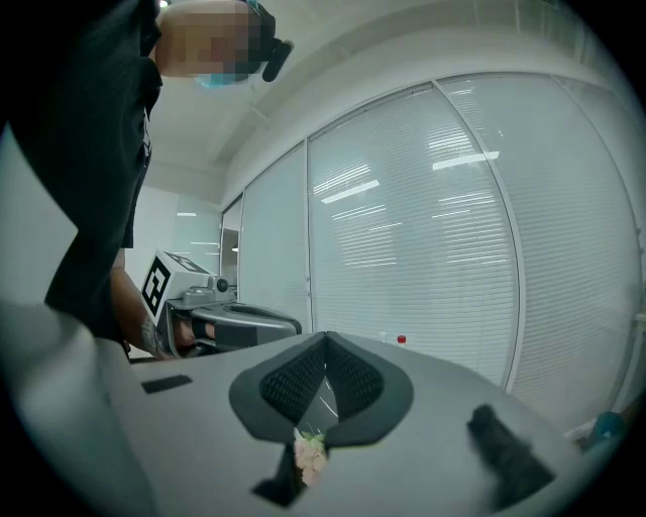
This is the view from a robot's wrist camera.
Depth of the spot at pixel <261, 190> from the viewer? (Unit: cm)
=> 147.1 centimeters
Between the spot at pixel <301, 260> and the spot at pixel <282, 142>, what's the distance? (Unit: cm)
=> 129.2 centimeters
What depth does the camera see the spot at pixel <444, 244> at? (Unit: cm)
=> 56.6 centimeters
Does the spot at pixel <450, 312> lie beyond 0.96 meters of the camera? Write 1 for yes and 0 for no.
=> 0
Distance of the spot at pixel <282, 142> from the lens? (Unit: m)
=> 1.341 meters
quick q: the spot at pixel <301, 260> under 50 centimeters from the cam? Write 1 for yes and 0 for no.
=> 0
